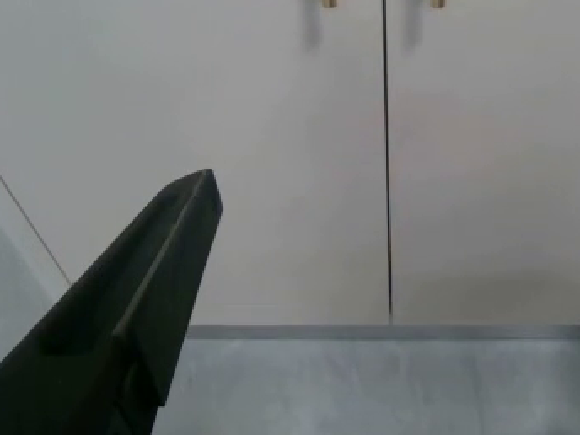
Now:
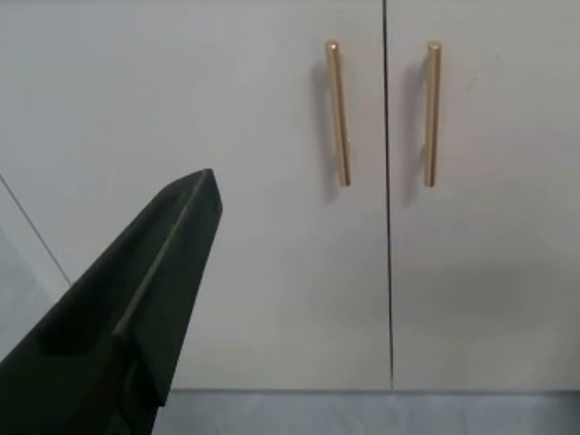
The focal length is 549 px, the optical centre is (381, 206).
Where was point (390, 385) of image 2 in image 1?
[389, 320]
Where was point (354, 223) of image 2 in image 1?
[343, 77]
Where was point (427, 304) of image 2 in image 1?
[433, 202]
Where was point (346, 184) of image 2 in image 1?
[331, 6]
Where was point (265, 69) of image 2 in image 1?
out of view
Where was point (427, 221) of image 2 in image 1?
[433, 76]
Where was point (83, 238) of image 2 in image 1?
[8, 105]
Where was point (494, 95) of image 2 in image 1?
out of view
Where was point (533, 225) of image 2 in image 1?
[566, 81]
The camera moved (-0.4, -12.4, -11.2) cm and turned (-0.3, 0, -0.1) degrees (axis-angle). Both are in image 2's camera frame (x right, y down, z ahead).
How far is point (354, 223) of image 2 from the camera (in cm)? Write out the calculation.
Match in image 1: (343, 77)
Lens distortion: small
With the camera's turn undone = (343, 77) rotated by (0.3, 0, 0.1) degrees = (343, 74)
Shift in y = 74 − 223 = -149 px
Pixels from centre = 74 − 206 = -132 px
Depth = (focal length × move down − pixels from centre × move ahead) / shift = (549 × (-12.4) − (-132) × (-11.2)) / (-149) = (-6807.6 − 1478.4) / (-149) = -8286 / (-149) = 55.6 cm
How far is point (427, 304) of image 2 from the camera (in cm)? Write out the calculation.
Match in image 1: (433, 202)
Lens distortion: small
With the camera's turn undone = (433, 202) rotated by (0.3, 0, 0.1) degrees = (433, 199)
Shift in y = 199 − 304 = -105 px
Pixels from centre = 199 − 206 = -7 px
Depth = (focal length × move down − pixels from centre × move ahead) / shift = (549 × (-12.4) − (-7) × (-11.2)) / (-105) = (-6807.6 − 78.4) / (-105) = -6886 / (-105) = 65.6 cm
